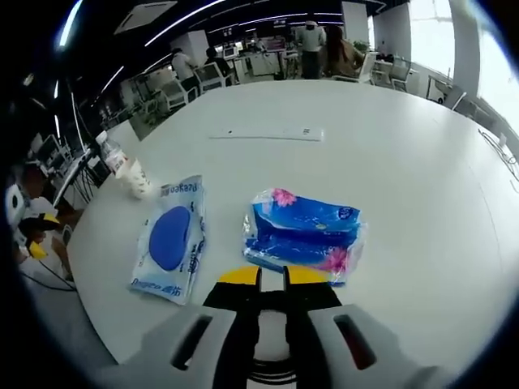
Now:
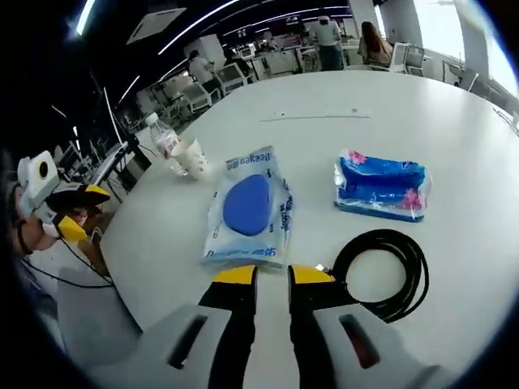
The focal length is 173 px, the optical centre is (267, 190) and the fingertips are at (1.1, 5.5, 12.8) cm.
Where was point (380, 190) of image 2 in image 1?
[299, 245]
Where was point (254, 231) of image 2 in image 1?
[169, 266]
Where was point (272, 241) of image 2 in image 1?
[179, 281]
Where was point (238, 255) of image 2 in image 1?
[150, 289]
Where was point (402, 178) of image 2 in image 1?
[326, 236]
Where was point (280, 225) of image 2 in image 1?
[188, 268]
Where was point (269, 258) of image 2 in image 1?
[172, 298]
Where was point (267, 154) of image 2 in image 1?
[194, 184]
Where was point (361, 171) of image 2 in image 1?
[276, 222]
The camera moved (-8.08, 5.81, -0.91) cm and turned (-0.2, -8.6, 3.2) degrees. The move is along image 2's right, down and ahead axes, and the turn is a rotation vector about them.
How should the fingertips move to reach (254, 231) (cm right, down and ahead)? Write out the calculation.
Same point in image 1: (169, 266)
Lens distortion: too large to triangulate
Estimated depth ≈ 21.5 cm
Right of the camera ≈ -1.6 cm
Down from the camera ≈ 5.3 cm
From the fingertips = (right, down, depth) - fingertips = (-1.6, 5.3, 21.5) - (1.1, 5.5, 12.8) = (-2.7, -0.2, 8.7) cm
Between the fingers? no
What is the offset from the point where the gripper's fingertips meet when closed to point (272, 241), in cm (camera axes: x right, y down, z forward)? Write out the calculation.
Same point in image 1: (179, 281)
Lens distortion: too large to triangulate
Estimated depth ≈ 19.5 cm
Right of the camera ≈ 0.6 cm
Down from the camera ≈ 6.1 cm
From the fingertips = (right, down, depth) - fingertips = (0.6, 6.1, 19.5) - (1.1, 5.5, 12.8) = (-0.5, 0.6, 6.7) cm
Between the fingers? no
